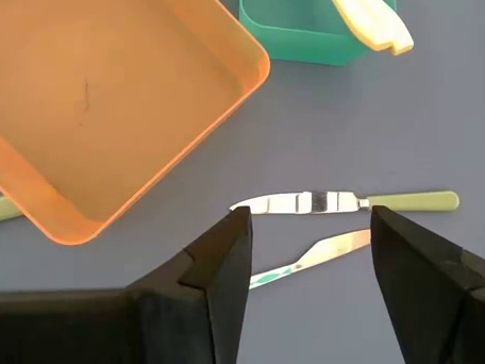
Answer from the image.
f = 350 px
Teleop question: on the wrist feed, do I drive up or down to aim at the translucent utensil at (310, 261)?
down
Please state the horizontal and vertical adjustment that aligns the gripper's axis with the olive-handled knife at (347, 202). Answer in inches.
right by 2 in / down by 3 in
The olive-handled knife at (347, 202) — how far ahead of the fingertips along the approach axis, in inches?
approximately 8 in
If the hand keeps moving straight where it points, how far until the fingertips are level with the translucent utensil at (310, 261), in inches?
approximately 6 in
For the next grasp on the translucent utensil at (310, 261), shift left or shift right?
right
